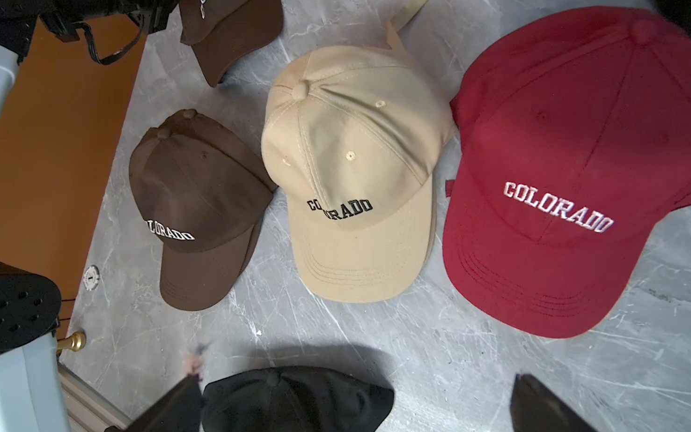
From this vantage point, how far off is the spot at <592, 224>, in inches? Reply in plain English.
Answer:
Judging by eye, the spot at <592, 224> is 9.1 in from the camera.
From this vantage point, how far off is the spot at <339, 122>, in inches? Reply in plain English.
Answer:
Judging by eye, the spot at <339, 122> is 10.9 in from the camera.
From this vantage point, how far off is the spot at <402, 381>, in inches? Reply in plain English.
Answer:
Judging by eye, the spot at <402, 381> is 13.6 in from the camera.
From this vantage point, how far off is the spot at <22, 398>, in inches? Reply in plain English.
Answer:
Judging by eye, the spot at <22, 398> is 12.0 in from the camera.
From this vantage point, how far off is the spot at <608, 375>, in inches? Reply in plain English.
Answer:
Judging by eye, the spot at <608, 375> is 10.8 in from the camera.
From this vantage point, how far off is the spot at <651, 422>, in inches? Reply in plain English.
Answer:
Judging by eye, the spot at <651, 422> is 10.2 in from the camera.
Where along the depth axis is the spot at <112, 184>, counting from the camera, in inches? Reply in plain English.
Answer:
Judging by eye, the spot at <112, 184> is 23.1 in from the camera.
